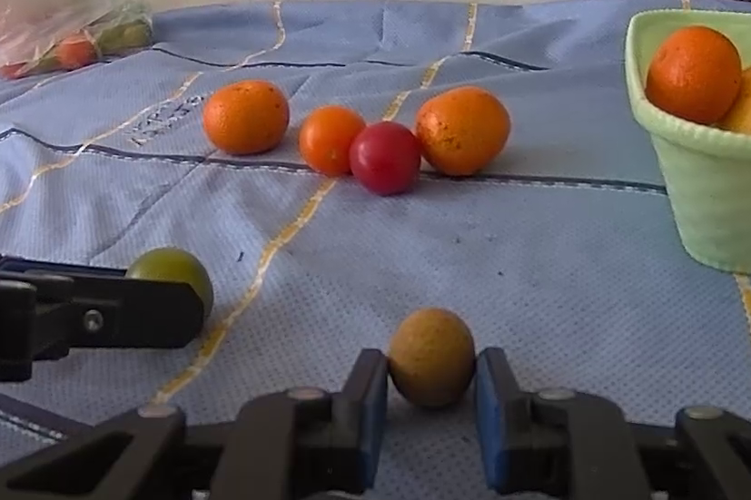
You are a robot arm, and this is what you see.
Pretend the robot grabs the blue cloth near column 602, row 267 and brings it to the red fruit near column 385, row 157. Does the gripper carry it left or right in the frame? Left
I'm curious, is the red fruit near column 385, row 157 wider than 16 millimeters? Yes
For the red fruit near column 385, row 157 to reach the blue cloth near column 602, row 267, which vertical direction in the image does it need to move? Down
